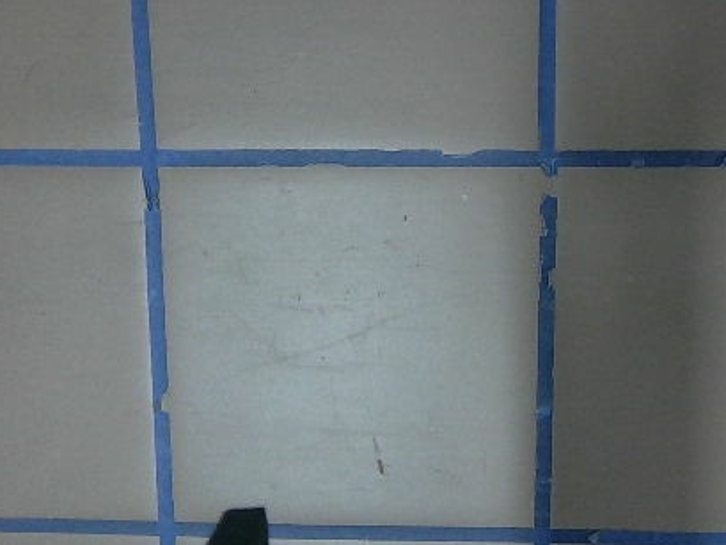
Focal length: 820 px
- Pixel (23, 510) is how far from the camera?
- 0.557 m
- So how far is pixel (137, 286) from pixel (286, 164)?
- 0.119 m
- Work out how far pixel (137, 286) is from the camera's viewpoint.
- 0.516 m
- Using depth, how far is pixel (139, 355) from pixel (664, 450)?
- 0.327 m
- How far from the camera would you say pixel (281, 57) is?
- 0.476 m
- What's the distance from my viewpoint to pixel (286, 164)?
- 0.489 m
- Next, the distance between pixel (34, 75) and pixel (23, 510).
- 0.274 m
